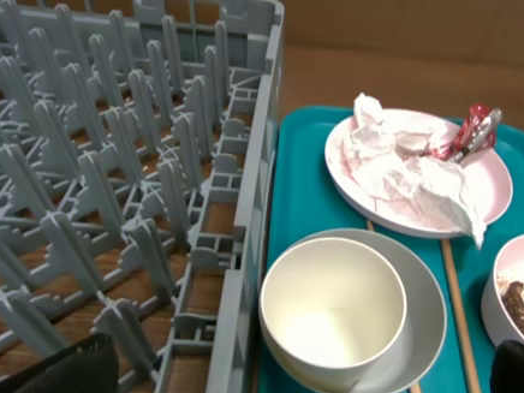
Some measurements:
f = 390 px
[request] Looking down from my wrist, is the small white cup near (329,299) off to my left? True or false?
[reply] false
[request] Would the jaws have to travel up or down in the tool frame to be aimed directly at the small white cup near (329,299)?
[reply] down
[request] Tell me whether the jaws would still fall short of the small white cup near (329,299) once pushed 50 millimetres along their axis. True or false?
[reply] true
